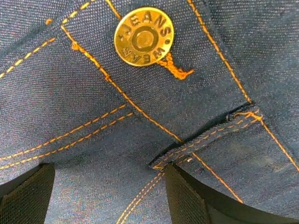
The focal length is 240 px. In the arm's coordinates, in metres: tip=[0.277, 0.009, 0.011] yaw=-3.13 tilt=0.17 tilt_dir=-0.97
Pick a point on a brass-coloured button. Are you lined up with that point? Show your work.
Brass-coloured button: pixel (143, 37)
Where the gripper would land: (108, 166)
Gap right in the picture ~ 0.016 m
Gap up in the picture ~ 0.079 m
Picture right, in the arm's axes = (cos(yaw), sin(yaw)) = (cos(-3.13), sin(-3.13)) = (-1.000, -0.012)
Picture up, in the arm's axes = (-sin(yaw), cos(yaw)) = (0.012, -1.000)
Move = gap right * picture right + gap up * picture up = 0.016 * (-1.000, -0.012) + 0.079 * (0.012, -1.000) = (-0.015, -0.079) m
Target = tip + move = (0.277, 0.009) + (-0.015, -0.079) = (0.262, -0.070) m
Length of the move = sqrt((-0.015)**2 + (-0.079)**2) = 0.080 m
Lined up (within 0.02 m)? 0.080 >= 0.02, so no
